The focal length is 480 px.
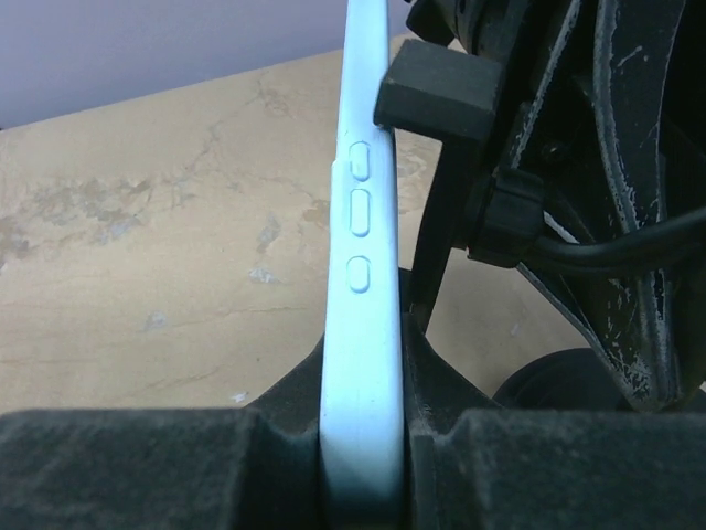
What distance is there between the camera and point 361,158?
0.320 feet

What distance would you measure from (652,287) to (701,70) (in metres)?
0.059

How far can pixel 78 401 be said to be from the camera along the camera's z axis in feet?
0.874

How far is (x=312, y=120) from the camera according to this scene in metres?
0.444

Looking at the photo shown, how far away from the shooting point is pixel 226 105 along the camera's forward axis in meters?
0.490

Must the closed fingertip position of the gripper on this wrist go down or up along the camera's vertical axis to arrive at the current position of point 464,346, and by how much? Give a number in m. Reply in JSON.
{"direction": "down", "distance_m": 0.026}

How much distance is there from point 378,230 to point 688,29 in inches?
4.10

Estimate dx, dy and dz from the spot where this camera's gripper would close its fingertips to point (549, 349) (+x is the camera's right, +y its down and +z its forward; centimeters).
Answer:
(9.6, 2.6, 9.5)

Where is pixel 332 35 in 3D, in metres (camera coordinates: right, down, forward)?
(-0.023, -0.263, 0.555)

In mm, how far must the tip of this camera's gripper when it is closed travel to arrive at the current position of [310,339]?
129

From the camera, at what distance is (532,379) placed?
0.711ft

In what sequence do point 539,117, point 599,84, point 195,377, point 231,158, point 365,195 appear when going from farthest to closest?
point 231,158, point 195,377, point 539,117, point 599,84, point 365,195

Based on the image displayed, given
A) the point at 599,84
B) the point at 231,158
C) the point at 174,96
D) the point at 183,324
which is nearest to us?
the point at 599,84

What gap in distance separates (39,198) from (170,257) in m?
0.168

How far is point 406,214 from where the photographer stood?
0.335 metres

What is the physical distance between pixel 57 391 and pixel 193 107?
320 millimetres

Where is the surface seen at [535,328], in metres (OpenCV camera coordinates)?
(0.099, 0.034, 0.254)

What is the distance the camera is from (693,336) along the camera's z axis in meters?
0.120

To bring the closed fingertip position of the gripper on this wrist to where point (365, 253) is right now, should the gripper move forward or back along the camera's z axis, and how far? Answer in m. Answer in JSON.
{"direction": "back", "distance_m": 0.066}

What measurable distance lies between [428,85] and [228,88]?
1.533 ft

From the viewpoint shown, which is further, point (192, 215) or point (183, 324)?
point (192, 215)

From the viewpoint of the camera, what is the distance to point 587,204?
0.140 metres

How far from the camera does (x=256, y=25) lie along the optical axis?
53.3cm

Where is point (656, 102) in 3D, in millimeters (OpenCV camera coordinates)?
(75, -40, 114)

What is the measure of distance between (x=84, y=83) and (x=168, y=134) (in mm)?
154

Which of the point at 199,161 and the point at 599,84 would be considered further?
the point at 199,161

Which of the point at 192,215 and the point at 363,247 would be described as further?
the point at 192,215
